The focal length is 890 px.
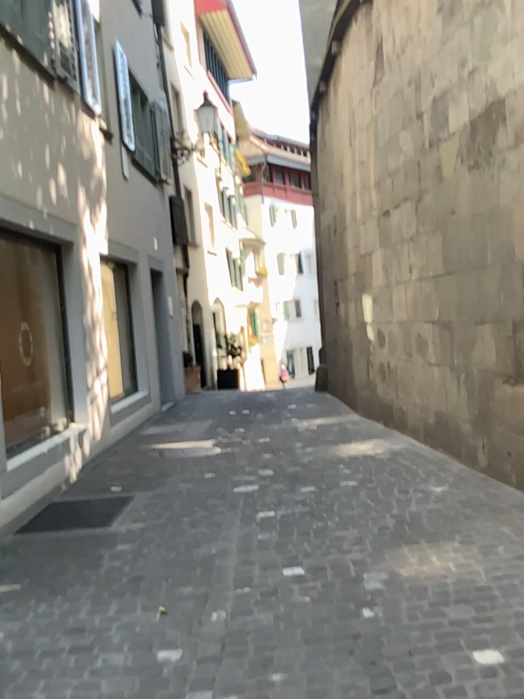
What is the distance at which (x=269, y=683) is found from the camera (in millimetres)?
3080

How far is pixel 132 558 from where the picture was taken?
4772mm

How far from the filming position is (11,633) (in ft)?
12.3

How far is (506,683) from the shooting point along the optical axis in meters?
2.89

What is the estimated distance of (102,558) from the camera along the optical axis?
4811mm

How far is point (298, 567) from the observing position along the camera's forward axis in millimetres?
4391

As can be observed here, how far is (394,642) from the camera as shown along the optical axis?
332 cm

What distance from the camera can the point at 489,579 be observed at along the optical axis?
12.8 feet

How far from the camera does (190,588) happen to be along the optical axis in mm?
4205
